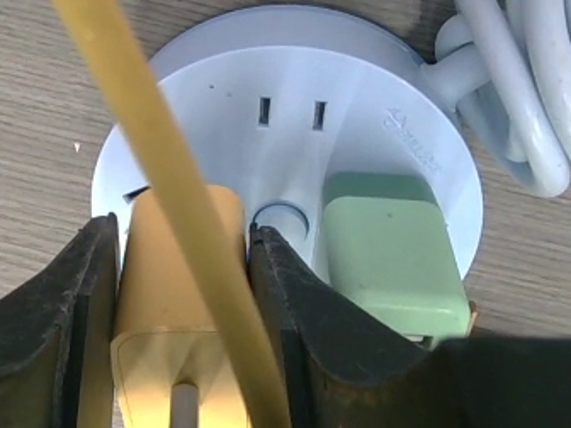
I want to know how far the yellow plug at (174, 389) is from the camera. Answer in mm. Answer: It's about 122 millimetres away.
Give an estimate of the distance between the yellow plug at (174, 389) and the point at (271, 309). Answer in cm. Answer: Just about 3.3 centimetres.
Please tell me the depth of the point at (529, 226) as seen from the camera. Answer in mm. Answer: Close to 208 millimetres.
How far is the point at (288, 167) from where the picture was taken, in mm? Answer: 161 millimetres.
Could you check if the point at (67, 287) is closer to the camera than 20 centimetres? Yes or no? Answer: Yes
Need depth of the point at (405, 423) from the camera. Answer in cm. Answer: 4.5 centimetres, roughly.
